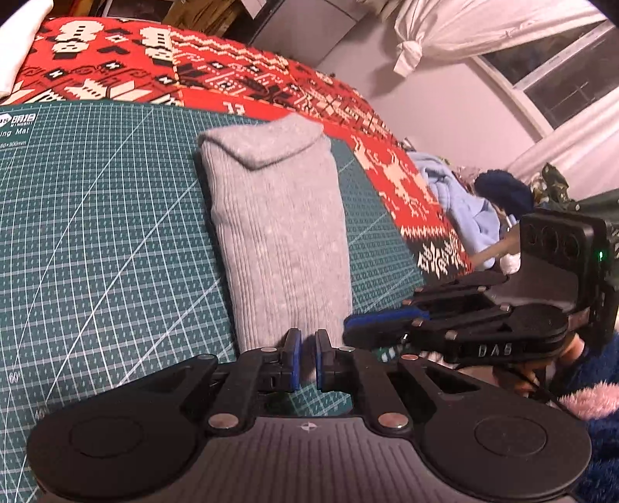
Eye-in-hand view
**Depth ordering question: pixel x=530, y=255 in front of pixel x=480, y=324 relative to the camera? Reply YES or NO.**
NO

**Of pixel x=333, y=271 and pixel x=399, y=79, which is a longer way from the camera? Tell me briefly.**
Of pixel x=333, y=271 and pixel x=399, y=79, the one sitting further away is pixel x=399, y=79.

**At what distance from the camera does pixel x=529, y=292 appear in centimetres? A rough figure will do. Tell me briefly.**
Pixel x=529, y=292 appears at a camera distance of 17 centimeters.

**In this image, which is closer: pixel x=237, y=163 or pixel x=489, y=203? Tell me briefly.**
In the comparison between pixel x=237, y=163 and pixel x=489, y=203, the closer to the camera is pixel x=237, y=163.

